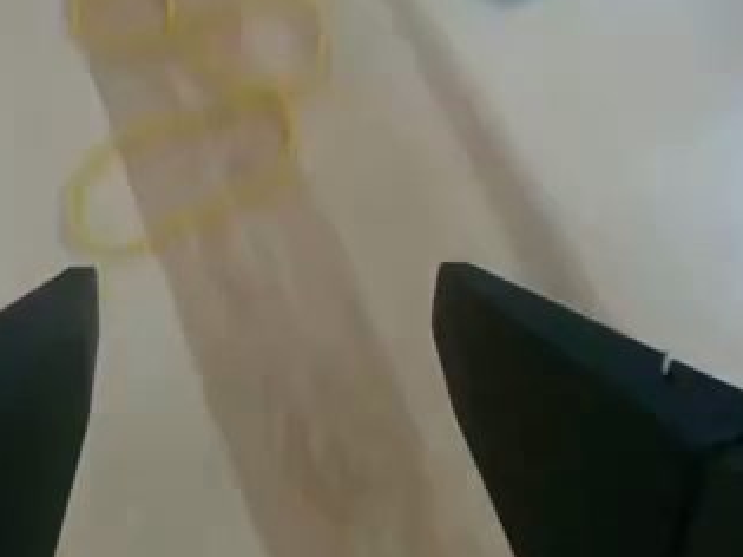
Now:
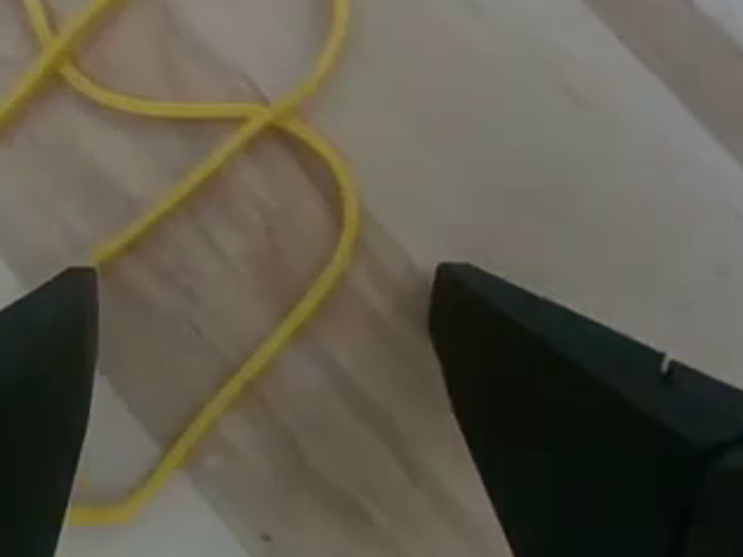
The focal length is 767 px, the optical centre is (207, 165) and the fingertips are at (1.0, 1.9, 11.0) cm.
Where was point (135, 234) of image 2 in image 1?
[181, 130]
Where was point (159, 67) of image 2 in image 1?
[221, 61]
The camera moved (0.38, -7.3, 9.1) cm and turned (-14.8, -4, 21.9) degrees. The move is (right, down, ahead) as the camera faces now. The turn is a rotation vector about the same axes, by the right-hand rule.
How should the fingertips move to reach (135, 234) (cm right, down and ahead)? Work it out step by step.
In image 1: (181, 130)
Lens distortion: small
Corrected for the turn = (181, 130) rotated by (14.8, 4, -21.9) degrees = (183, -68)
Parallax in y = -68 - 234 = -302 px
Pixels from centre = -68 - 165 = -233 px
Depth = (focal length × move down - pixels from centre × move ahead) / parallax = (767 × (-7.3) - (-233) × 9.1) / (-302) = (-5599.1 - (-2120.3)) / (-302) = -3478.8 / (-302) = 11.5 cm
Right of the camera = (x - centre x) × depth / focal length = (135 - 207) × 11.5 / 767 = -1.1 cm
Down from the camera = (y - centre y) × depth / focal length = (234 - 165) × 11.5 / 767 = 1.0 cm
Offset = (right, down, depth) - fingertips = (-1.1, 1.0, 11.5) - (1.0, 1.9, 11.0) = (-2.1, -0.9, 0.5) cm
Between the fingers? maybe
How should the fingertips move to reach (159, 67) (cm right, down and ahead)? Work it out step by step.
In image 1: (221, 61)
Lens distortion: small
Corrected for the turn = (221, 61) rotated by (14.8, 4, -21.9) degrees = (194, -156)
Parallax in y = -156 - 67 = -223 px
Pixels from centre = -156 - 165 = -321 px
Depth = (focal length × move down - pixels from centre × move ahead) / parallax = (767 × (-7.3) - (-321) × 9.1) / (-223) = (-5599.1 - (-2921.1)) / (-223) = -2678 / (-223) = 12.0 cm
Right of the camera = (x - centre x) × depth / focal length = (159 - 207) × 12.0 / 767 = -0.8 cm
Down from the camera = (y - centre y) × depth / focal length = (67 - 165) × 12.0 / 767 = -1.5 cm
Offset = (right, down, depth) - fingertips = (-0.8, -1.5, 12.0) - (1.0, 1.9, 11.0) = (-1.8, -3.4, 1.0) cm
Between the fingers? no
